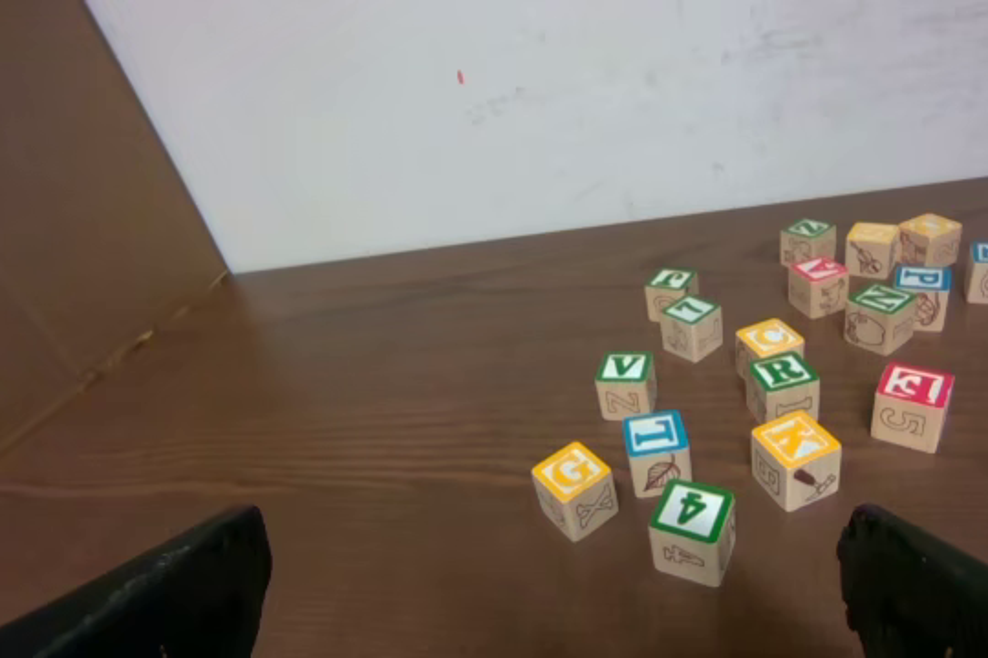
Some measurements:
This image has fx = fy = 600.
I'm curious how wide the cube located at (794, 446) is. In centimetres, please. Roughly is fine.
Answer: 4 cm
